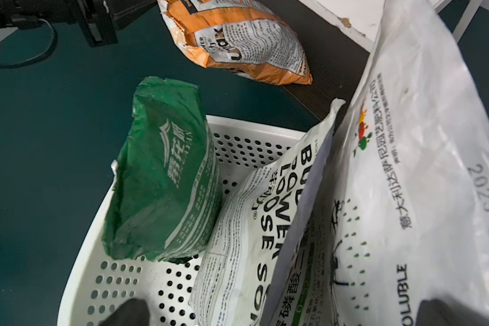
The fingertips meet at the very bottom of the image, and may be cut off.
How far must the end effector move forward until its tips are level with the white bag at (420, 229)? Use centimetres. Something like 2.2 centimetres.
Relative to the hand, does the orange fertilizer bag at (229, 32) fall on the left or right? Left, I think.
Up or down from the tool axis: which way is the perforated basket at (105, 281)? It's down in the gripper's frame.
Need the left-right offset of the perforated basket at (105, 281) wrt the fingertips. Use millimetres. For the perforated basket at (105, 281): 165 millimetres left.
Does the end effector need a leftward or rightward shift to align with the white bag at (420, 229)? I'd say right.
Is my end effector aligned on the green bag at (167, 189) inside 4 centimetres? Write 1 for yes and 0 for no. 0
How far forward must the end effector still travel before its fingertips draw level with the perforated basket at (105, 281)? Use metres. 0.139 metres.
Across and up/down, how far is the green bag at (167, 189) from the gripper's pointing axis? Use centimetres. It's 7.8 centimetres left and 2.9 centimetres down in the gripper's frame.
